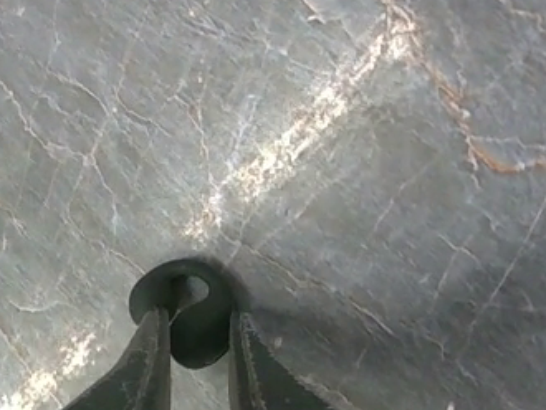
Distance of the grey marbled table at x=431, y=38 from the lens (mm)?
130 millimetres

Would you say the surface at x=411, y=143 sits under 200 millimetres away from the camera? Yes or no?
yes

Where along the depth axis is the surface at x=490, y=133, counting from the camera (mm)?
128 millimetres

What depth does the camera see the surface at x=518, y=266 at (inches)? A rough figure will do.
5 inches

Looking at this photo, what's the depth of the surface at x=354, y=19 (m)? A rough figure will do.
0.14 metres

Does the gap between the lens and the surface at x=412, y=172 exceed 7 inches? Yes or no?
no

